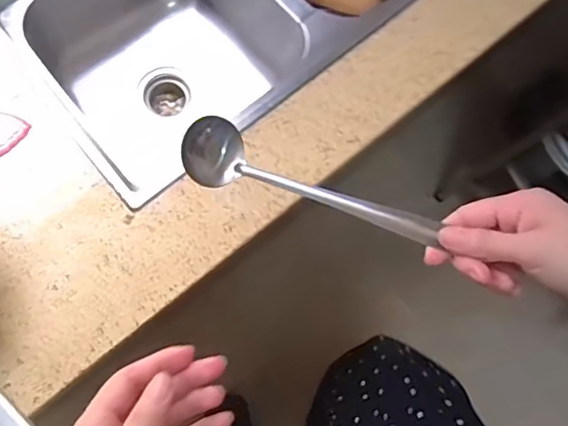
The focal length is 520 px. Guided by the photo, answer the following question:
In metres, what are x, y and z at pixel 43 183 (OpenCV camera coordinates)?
(-0.305, -0.038, 0.608)

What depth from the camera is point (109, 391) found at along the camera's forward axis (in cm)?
30.5

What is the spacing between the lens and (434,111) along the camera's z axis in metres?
1.864

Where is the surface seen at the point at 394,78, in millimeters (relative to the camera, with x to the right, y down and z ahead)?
(138, -183, 730)

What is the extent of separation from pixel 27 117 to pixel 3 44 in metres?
0.136

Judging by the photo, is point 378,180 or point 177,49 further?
point 378,180

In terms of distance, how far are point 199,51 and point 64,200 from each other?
16.73 inches

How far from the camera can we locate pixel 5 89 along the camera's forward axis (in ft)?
2.093

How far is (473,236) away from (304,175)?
285mm

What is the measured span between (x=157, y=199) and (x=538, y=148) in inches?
38.69

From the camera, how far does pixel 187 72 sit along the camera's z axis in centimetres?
91.9

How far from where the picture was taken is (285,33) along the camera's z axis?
2.583 ft

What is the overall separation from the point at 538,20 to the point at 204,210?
1.247 meters

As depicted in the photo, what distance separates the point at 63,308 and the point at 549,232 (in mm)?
474

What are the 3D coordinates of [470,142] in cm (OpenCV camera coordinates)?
(58.7, -24.1, 187.4)

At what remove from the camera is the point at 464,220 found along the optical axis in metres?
0.419

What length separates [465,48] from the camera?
0.776 metres

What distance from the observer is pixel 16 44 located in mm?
666

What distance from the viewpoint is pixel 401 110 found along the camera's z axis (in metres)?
0.712
